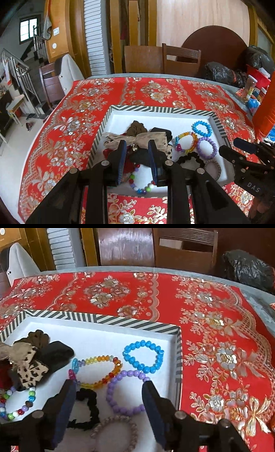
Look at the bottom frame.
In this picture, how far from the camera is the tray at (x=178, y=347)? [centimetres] 23.9
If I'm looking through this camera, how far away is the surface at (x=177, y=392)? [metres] 0.183
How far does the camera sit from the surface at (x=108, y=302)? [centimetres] 37.3
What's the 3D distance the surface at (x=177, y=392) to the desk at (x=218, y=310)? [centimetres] 27.8
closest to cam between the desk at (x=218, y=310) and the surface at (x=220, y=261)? desk at (x=218, y=310)
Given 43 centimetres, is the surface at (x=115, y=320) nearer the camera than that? Yep
